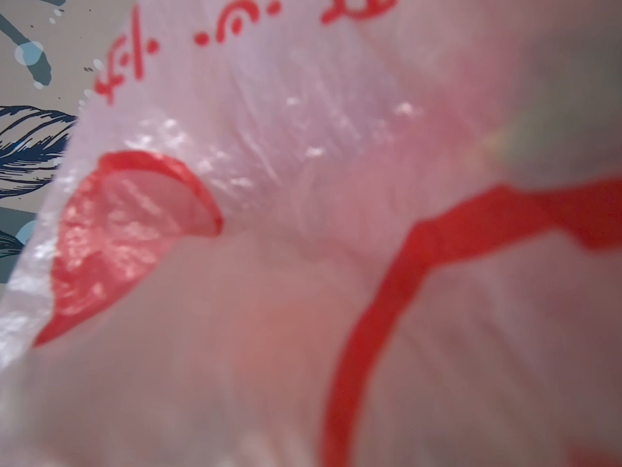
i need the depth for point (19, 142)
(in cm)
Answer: Approx. 32.1cm.
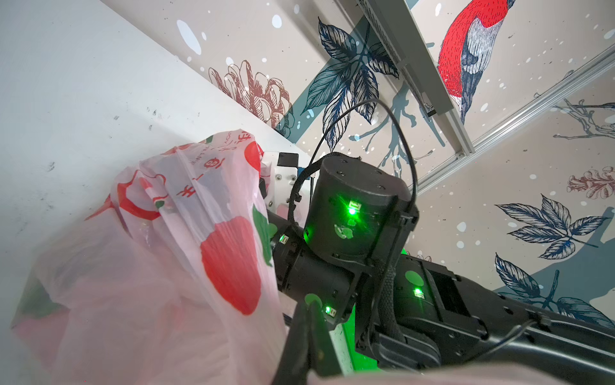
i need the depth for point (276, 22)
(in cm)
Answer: Approx. 50.0cm.
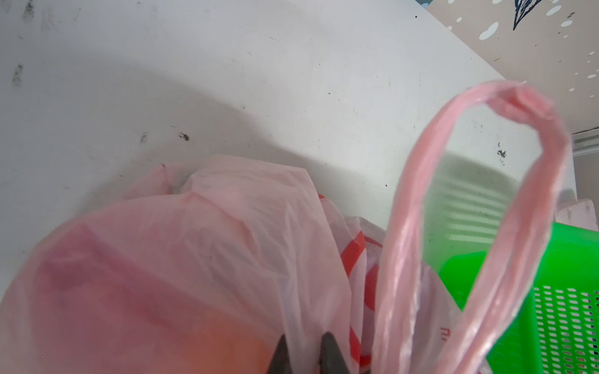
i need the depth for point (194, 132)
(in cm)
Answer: Approx. 18.4cm.
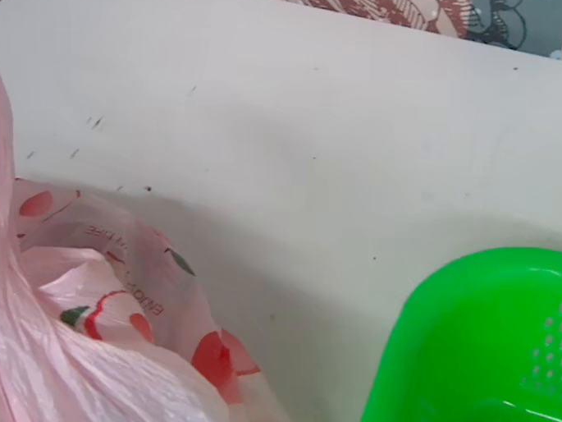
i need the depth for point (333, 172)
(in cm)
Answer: Approx. 44.3cm.
